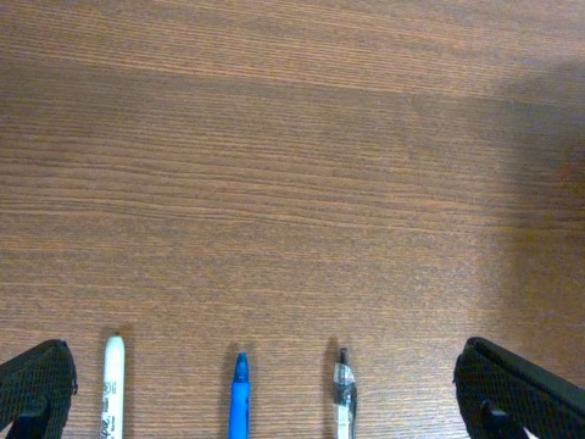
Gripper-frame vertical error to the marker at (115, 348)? down by 9.7 centimetres
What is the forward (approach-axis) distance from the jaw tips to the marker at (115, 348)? 10.4 centimetres
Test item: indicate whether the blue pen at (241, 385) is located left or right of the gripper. left
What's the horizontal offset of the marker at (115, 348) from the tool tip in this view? left by 9.2 centimetres
